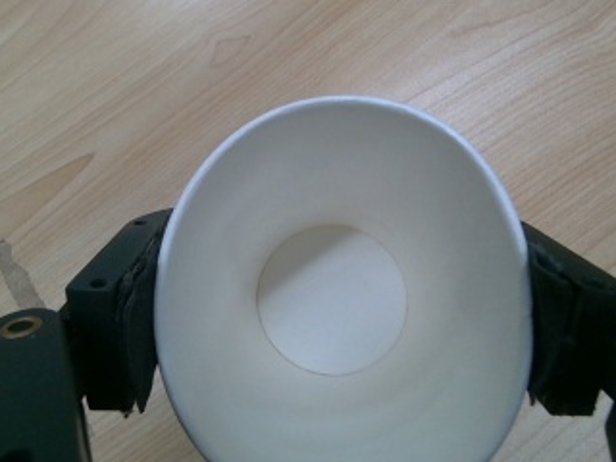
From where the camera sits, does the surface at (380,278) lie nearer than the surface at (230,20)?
yes
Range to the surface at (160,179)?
approximately 167 mm
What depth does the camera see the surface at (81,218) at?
approximately 164 mm
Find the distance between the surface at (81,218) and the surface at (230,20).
approximately 108 mm
